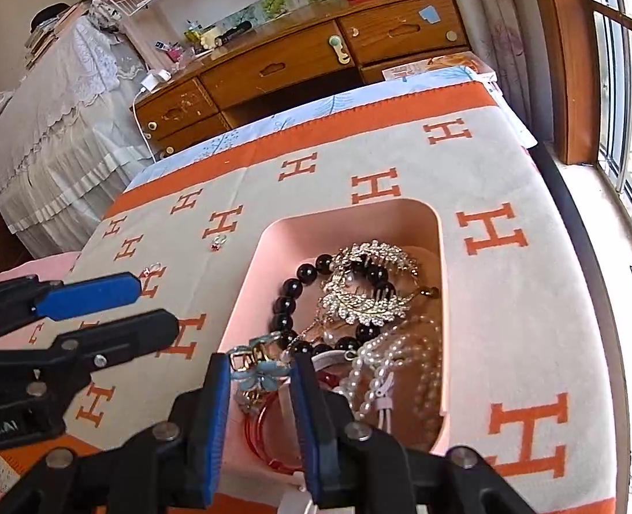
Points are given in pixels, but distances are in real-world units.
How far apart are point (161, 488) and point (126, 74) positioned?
1589 mm

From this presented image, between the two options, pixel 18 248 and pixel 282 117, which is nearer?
pixel 282 117

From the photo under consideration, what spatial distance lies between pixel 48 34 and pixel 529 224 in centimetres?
190.0

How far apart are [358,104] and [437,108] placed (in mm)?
131

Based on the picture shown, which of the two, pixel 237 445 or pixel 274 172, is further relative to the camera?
pixel 274 172

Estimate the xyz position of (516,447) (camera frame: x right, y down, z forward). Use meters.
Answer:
(0.106, 0.093, 0.140)

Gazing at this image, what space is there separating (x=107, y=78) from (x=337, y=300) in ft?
4.804

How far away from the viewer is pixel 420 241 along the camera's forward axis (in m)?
0.242

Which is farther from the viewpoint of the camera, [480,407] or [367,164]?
[367,164]

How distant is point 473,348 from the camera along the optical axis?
0.615ft

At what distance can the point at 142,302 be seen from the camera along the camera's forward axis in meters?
0.345

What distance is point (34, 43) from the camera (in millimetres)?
1072

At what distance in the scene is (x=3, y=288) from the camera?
13.7cm

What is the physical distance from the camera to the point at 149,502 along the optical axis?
0.162 feet

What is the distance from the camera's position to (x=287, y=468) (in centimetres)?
17.1

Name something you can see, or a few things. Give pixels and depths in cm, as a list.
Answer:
- blue flower ornament (261, 377): 12.2 cm

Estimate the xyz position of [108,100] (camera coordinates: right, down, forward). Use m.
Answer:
(-0.819, -0.659, 1.164)

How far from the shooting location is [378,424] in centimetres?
16.2
